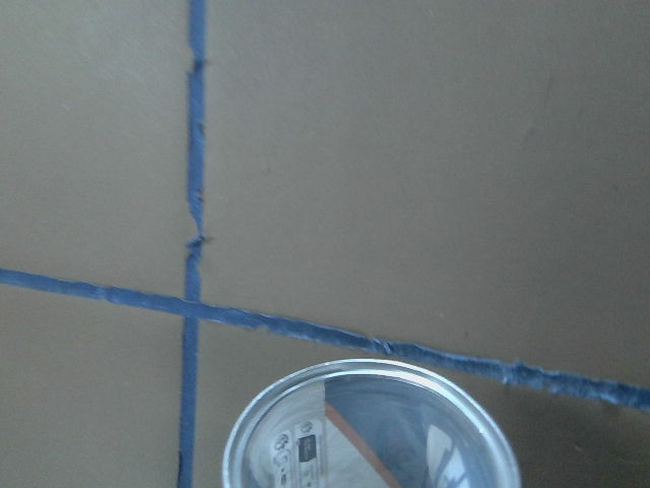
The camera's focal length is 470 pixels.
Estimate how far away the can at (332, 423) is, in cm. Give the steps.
Real size ≈ 8.6 cm
Endpoints: (236, 423), (495, 423)
Size in pixels = 495 - 236 = 259 px
Depth = focal length × real size / size in pixels = 470 × 8.6 / 259 = 15.6 cm
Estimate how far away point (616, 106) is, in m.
0.198
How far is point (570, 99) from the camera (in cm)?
20.2
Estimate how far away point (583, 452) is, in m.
0.217
